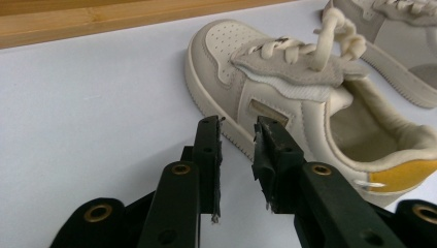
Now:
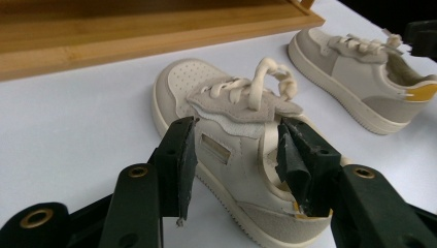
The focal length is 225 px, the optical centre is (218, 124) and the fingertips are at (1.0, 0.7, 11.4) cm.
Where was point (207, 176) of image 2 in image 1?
[249, 142]
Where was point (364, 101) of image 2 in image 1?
[412, 71]
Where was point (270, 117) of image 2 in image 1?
[339, 77]
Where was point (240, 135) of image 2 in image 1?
[302, 99]
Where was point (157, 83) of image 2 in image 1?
[192, 46]
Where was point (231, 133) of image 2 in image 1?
[290, 97]
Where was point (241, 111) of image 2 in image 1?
[301, 71]
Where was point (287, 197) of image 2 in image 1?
[360, 168]
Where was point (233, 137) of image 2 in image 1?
[292, 101]
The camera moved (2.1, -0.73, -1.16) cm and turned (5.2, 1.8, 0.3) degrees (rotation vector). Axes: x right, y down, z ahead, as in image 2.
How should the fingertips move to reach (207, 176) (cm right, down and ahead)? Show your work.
In image 1: (249, 142)
Lens distortion: small
With the camera's turn undone = (249, 142) rotated by (-5.2, -1.8, -0.3) degrees = (242, 163)
Disparity in x = 242 - 207 = 35 px
Pixels from centre = 242 - 218 = 24 px
Depth = (focal length · move right - pixels from centre · move ahead) / disparity = (225 · 2.1 - 24 · (-1.16)) / 35 = (472.5 - (-27.84)) / 35 = 500.34 / 35 = 14.3 cm
Right of the camera = (x - centre x) · depth / focal length = (207 - 218) · 14.3 / 225 = -0.7 cm
Down from the camera = (y - centre y) · depth / focal length = (176 - 124) · 14.3 / 225 = 3.3 cm
Offset = (right, down, depth) - fingertips = (-0.7, 3.3, 14.3) - (1.0, 0.7, 11.4) = (-1.7, 2.6, 2.9) cm
Between the fingers? no
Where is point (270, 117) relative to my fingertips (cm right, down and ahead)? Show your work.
In image 1: (339, 77)
Lens distortion: small
With the camera's turn undone = (339, 77) rotated by (-5.2, -1.8, -0.3) degrees = (328, 98)
Disparity in x = 328 - 270 = 58 px
Pixels from centre = 328 - 218 = 110 px
Depth = (focal length · move right - pixels from centre · move ahead) / disparity = (225 · 2.1 - 110 · (-1.16)) / 58 = (472.5 - (-127.6)) / 58 = 600.1 / 58 = 10.3 cm
Right of the camera = (x - centre x) · depth / focal length = (270 - 218) · 10.3 / 225 = 2.4 cm
Down from the camera = (y - centre y) · depth / focal length = (117 - 124) · 10.3 / 225 = -0.3 cm
Offset = (right, down, depth) - fingertips = (2.4, -0.3, 10.3) - (1.0, 0.7, 11.4) = (1.4, -1.0, -1.1) cm
Between the fingers? maybe
